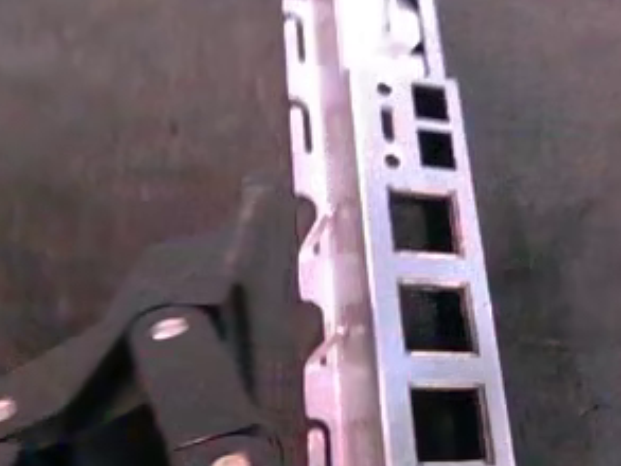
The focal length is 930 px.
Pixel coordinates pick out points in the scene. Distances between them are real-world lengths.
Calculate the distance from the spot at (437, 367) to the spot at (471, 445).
approx. 18 mm
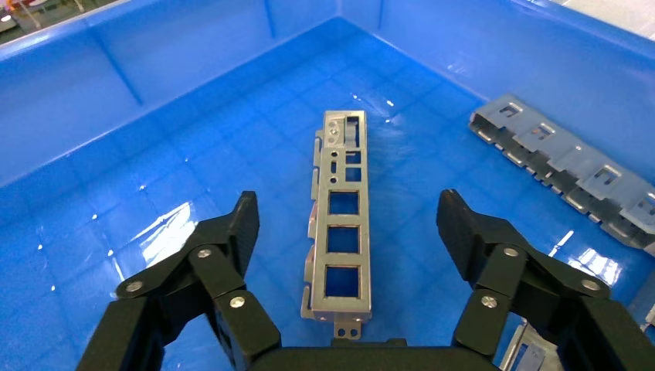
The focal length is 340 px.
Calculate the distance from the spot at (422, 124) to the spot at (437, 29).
approx. 76 mm
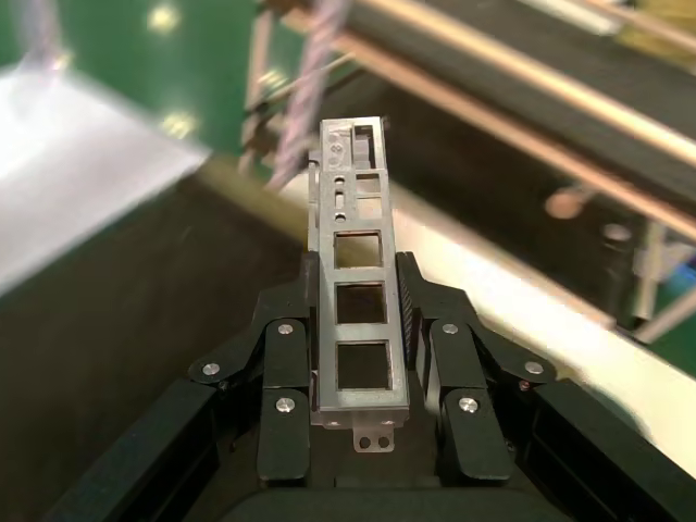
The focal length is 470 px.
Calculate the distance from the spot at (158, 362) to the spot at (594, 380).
approx. 462 mm
